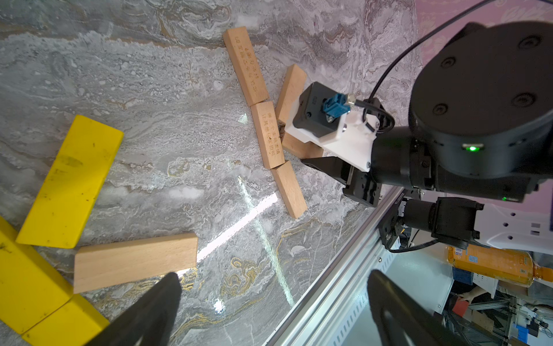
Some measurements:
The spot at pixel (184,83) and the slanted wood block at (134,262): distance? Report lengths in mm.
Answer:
161 mm
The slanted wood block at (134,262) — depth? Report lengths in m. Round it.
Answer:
0.17 m
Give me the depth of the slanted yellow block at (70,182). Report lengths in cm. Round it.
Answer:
14 cm
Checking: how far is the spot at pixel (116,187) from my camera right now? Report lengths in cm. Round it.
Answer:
17 cm
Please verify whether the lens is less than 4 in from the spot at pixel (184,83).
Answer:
No
